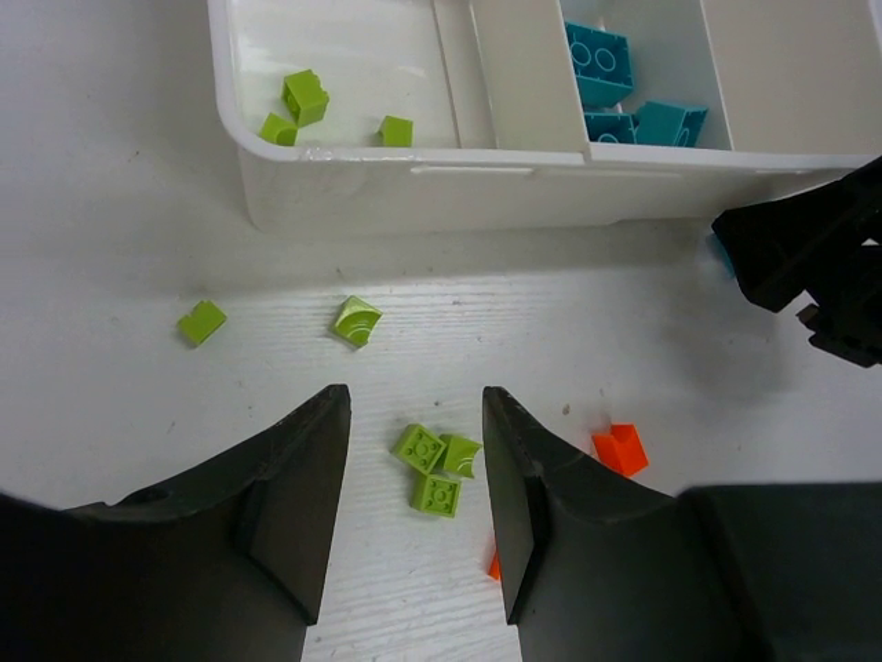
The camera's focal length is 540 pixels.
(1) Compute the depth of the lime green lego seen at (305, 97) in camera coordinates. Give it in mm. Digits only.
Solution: 226
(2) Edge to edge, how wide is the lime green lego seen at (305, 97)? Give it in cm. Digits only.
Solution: 1.8
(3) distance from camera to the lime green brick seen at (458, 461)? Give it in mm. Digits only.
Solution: 234
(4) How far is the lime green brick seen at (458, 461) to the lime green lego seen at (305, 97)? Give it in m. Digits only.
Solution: 0.168
